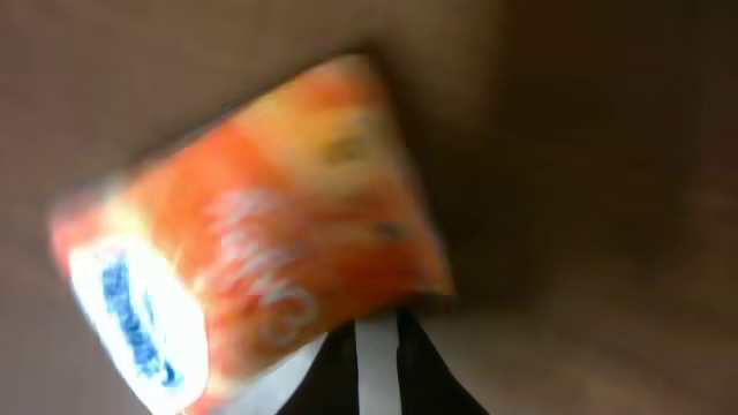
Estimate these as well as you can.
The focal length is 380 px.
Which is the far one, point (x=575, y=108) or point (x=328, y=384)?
Point (x=575, y=108).
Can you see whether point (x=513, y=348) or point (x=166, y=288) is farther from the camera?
Point (x=513, y=348).
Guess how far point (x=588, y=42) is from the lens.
9.4cm.
